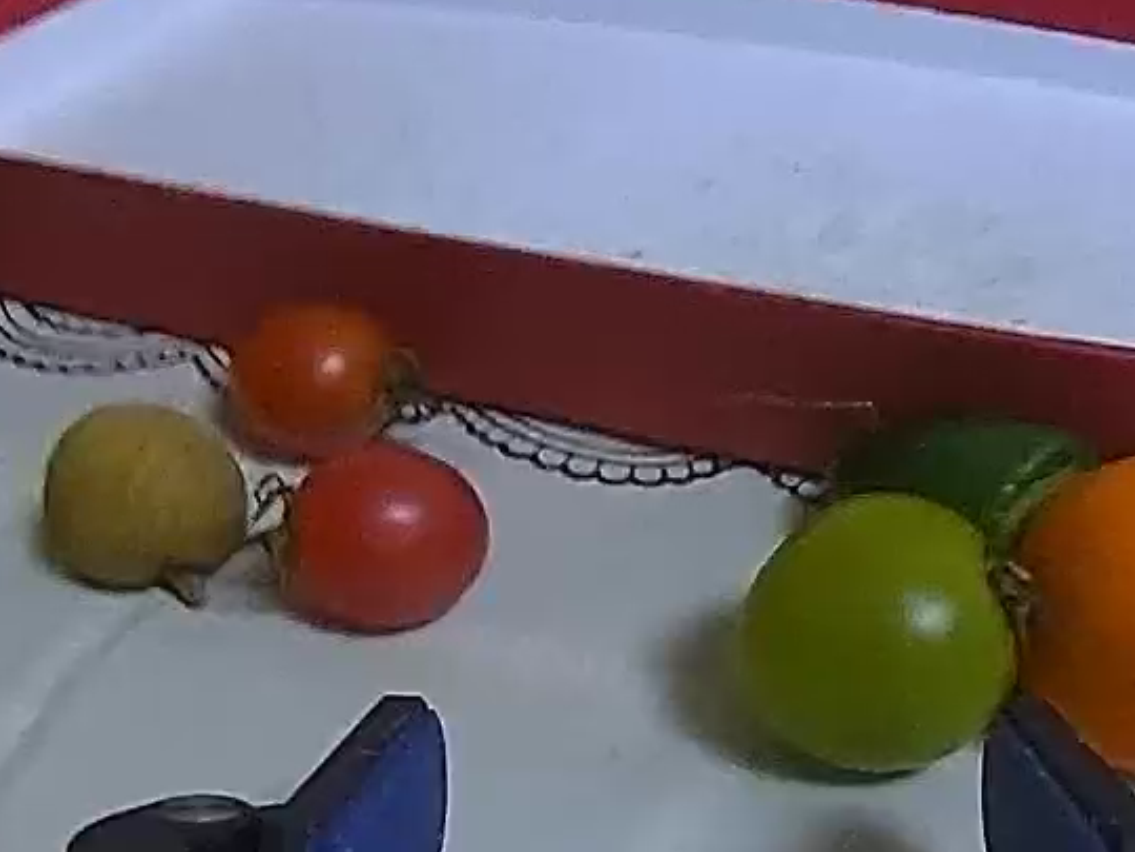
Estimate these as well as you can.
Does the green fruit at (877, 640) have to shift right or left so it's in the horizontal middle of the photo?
left
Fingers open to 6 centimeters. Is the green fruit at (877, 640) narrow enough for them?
Yes.
